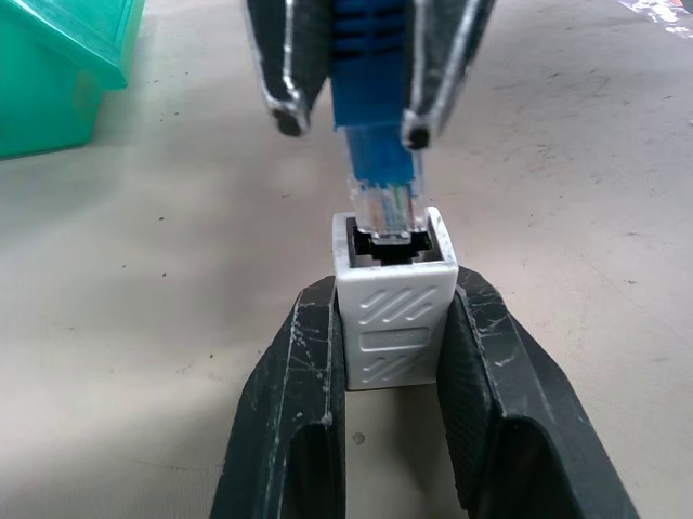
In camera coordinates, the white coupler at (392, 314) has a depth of seventy-six millimetres.
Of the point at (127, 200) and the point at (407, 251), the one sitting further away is the point at (127, 200).
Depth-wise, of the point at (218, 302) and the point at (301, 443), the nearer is the point at (301, 443).
